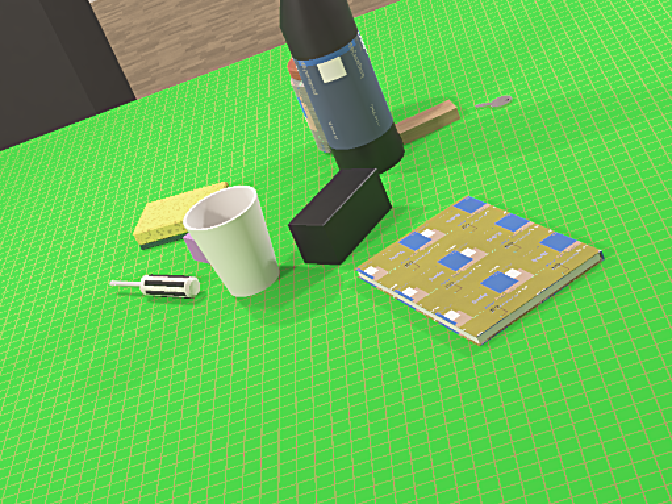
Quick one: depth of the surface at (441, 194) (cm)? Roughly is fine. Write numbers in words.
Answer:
One hundred forty centimetres.
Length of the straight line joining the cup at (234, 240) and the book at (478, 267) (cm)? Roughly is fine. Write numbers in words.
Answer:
Twenty-five centimetres.
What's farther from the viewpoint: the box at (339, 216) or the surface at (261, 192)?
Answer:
The surface at (261, 192).
